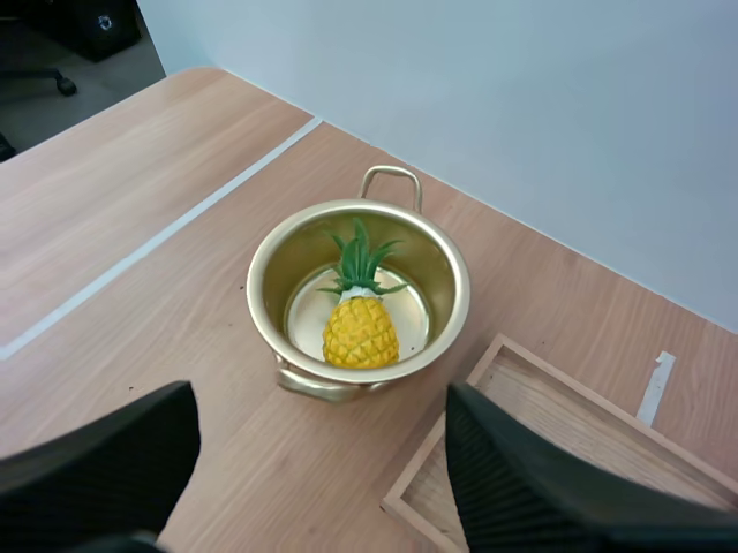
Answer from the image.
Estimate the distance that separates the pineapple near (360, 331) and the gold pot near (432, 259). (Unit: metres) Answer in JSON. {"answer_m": 0.093}
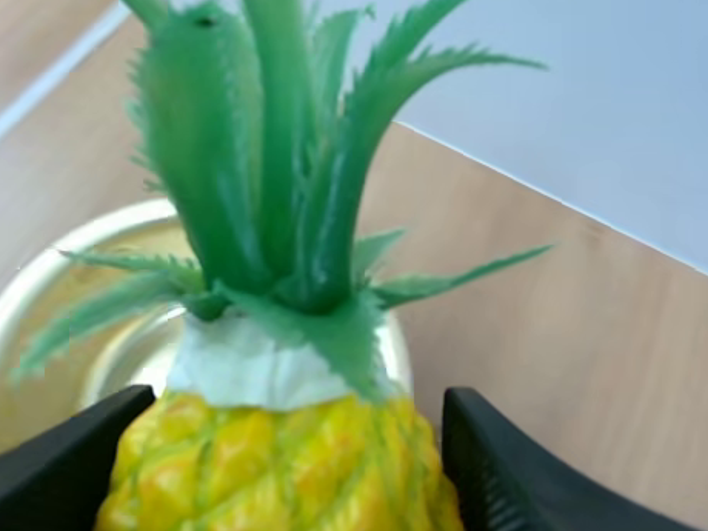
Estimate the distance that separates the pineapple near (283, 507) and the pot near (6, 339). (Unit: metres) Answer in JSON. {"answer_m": 0.196}
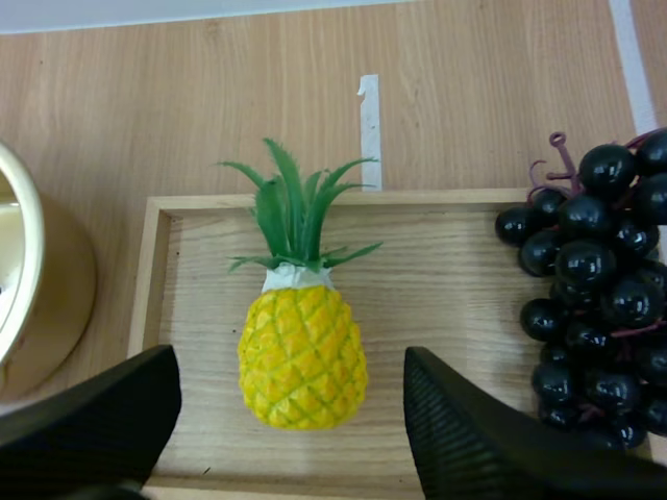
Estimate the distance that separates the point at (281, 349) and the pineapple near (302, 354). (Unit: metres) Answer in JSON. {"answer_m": 0.009}
